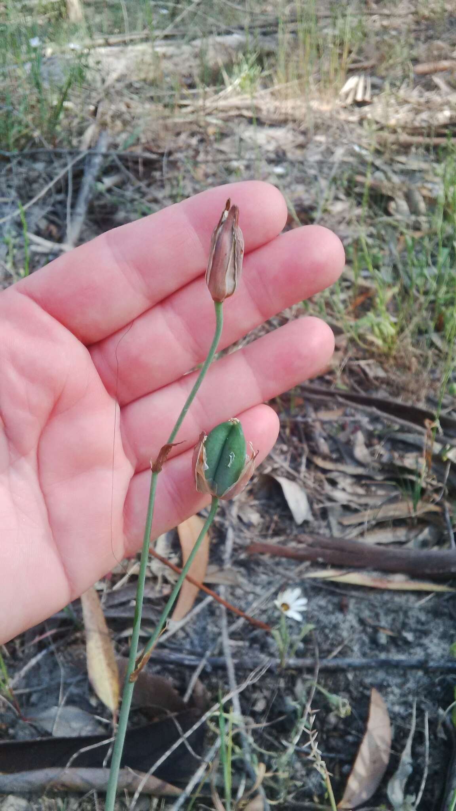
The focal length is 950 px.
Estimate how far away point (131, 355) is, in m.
0.322
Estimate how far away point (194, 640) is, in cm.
32.9
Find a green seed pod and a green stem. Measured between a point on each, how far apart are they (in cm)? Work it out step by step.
Green seed pod: at (223, 461), depth ≈ 26.2 cm
Green stem: at (181, 580), depth ≈ 24.9 cm
Difference in the image plane ≈ 3.2 cm
Depth difference = 26.2 - 24.9 = 1.3 cm
Straight-line distance = √(difference in the image plane² + depth difference²) = √(3.2² + 1.3²) = 3.5 cm
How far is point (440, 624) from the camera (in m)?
0.326
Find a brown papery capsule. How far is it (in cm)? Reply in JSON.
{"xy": [225, 255], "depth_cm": 25.3}
